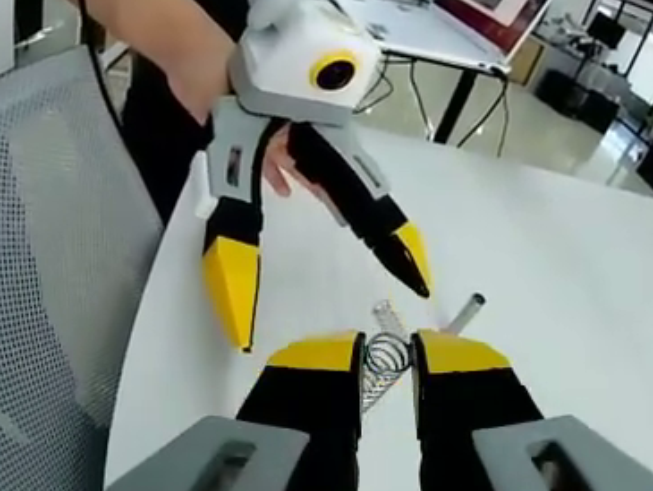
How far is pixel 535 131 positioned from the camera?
306.2 cm

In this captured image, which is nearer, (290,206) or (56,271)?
(56,271)

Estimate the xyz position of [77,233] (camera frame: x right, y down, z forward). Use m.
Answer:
(-0.172, 0.000, 0.222)

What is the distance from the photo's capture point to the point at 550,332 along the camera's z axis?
34.8 cm

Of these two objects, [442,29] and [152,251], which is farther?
[442,29]

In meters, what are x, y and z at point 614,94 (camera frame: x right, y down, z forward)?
(3.732, -1.842, 3.596)

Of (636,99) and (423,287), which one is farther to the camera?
(636,99)

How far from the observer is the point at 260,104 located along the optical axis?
191 millimetres

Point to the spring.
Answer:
[389, 355]

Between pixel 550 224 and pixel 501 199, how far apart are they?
0.091 meters

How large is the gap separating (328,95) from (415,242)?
10.8 cm

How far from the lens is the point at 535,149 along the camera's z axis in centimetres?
270.2

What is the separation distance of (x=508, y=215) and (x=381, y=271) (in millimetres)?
261

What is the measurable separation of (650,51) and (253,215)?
19.600 ft

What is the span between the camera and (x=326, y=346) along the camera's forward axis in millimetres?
106

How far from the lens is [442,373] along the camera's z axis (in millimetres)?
93

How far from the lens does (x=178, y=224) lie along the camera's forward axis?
341mm

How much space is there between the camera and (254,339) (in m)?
0.279
